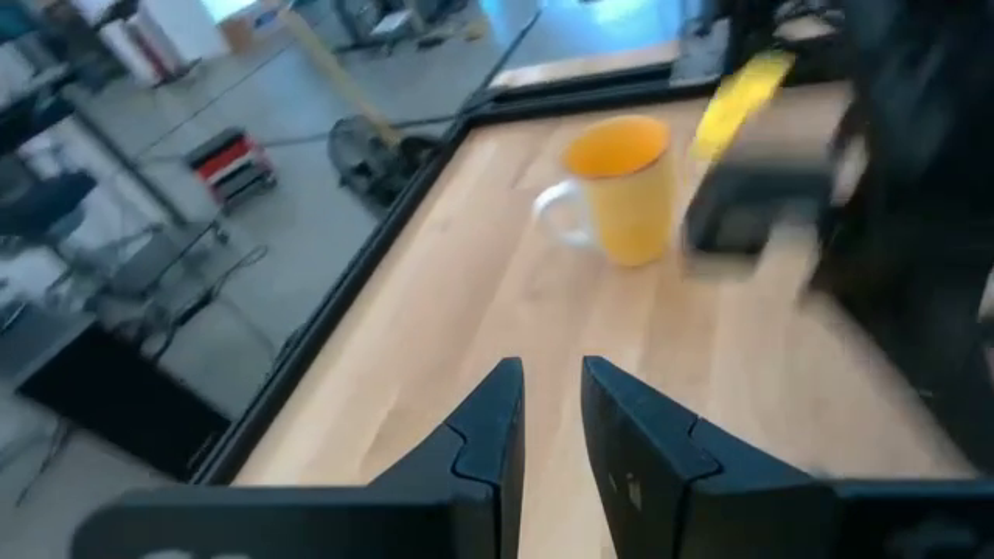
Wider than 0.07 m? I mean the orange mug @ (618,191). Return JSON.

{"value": true}

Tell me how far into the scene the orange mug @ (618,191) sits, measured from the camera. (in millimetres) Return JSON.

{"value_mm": 363}

